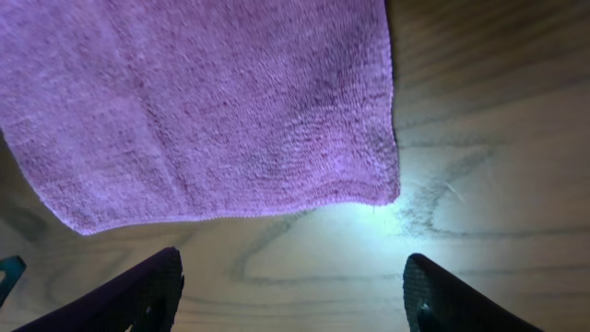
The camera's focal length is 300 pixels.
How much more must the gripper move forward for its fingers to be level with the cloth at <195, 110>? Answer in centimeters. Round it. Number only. 10
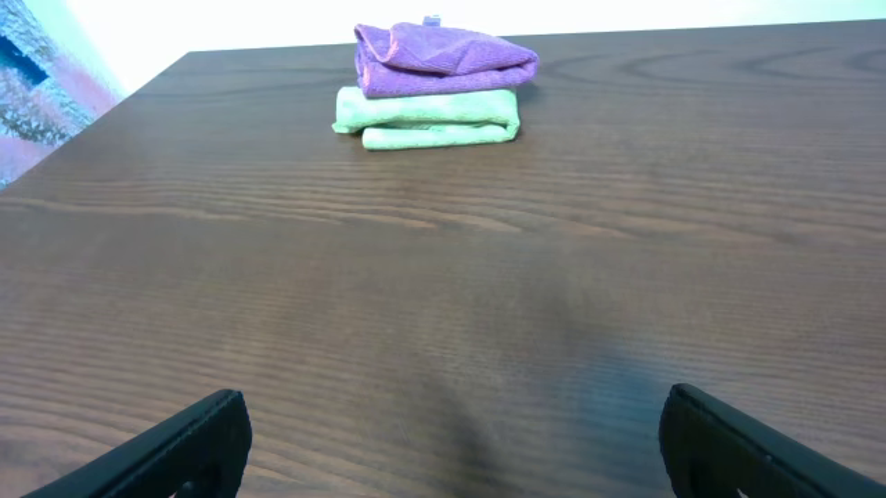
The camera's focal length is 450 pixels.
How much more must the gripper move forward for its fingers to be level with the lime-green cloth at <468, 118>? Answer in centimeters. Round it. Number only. 32
